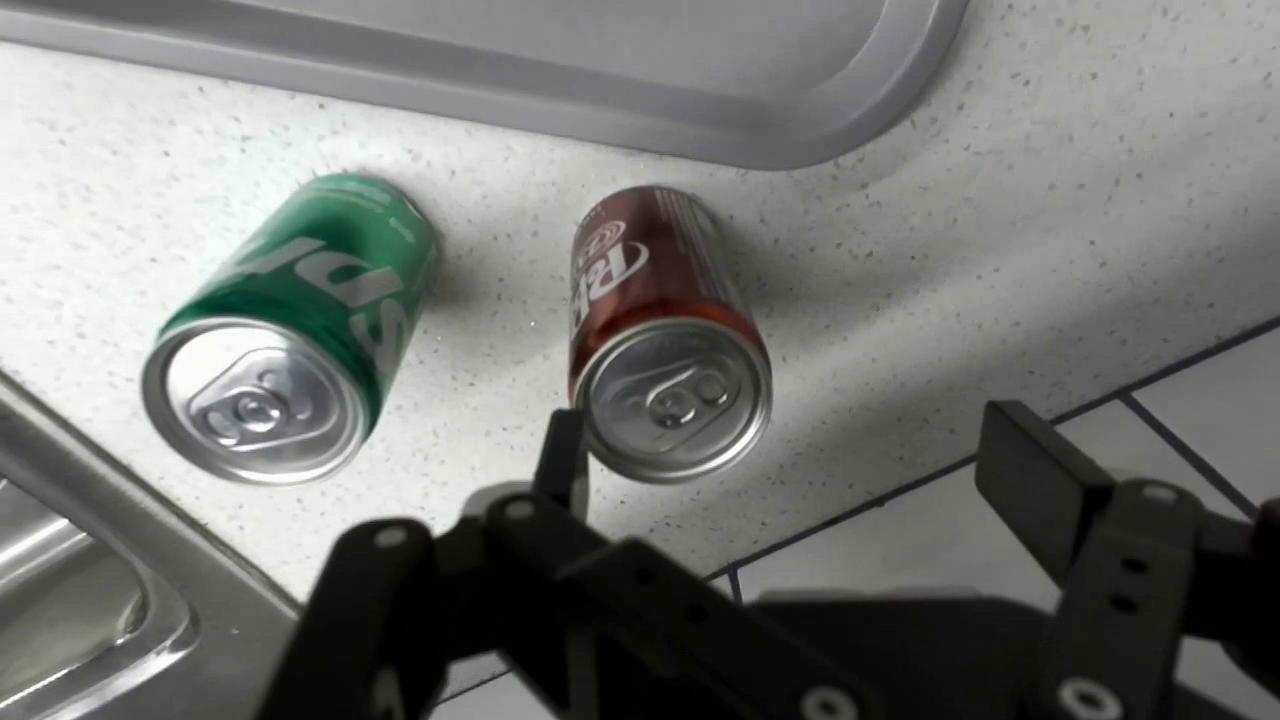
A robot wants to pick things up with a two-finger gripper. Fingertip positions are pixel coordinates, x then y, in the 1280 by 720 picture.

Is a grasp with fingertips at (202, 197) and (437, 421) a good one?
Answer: Yes

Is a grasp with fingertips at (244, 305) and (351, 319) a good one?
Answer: No

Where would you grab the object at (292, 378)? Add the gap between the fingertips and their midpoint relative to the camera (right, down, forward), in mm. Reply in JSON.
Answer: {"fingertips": [[158, 265], [419, 407]], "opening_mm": 78, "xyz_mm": [-100, -3, 209]}

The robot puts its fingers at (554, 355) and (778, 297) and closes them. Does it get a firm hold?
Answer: Yes

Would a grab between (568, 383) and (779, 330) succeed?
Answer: Yes

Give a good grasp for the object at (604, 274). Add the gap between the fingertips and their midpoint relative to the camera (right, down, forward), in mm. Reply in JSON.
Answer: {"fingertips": [[552, 370], [789, 322]], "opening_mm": 72, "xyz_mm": [7, -1, 216]}

